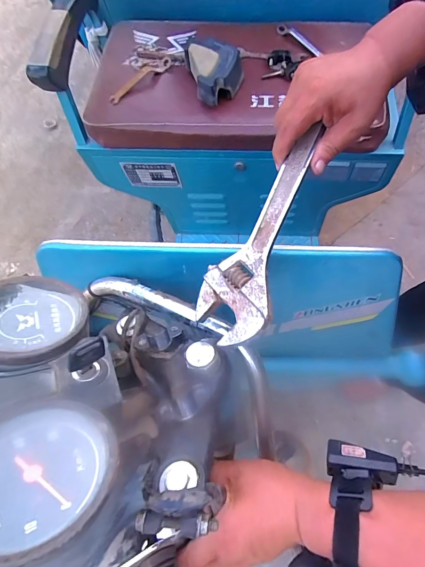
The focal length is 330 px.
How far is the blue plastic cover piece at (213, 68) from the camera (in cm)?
64.2
